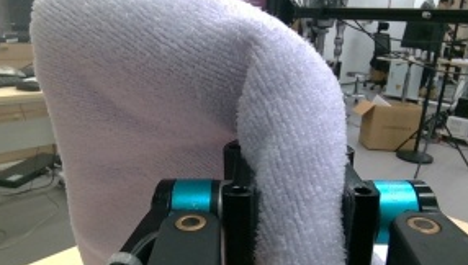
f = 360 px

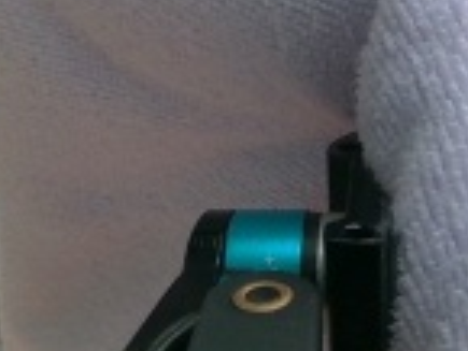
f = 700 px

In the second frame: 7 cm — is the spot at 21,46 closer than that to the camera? no
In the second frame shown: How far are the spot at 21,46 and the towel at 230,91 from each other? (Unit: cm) ~3 cm
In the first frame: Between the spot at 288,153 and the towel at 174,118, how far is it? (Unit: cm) About 3 cm apart.
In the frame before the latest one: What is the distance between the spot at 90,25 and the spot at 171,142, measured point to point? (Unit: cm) That's roughly 4 cm.
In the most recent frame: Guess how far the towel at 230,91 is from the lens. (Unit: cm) I'd estimate 10 cm.
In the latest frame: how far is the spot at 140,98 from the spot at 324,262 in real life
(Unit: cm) Close to 4 cm.
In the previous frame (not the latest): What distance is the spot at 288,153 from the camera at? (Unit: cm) It's roughly 8 cm from the lens.
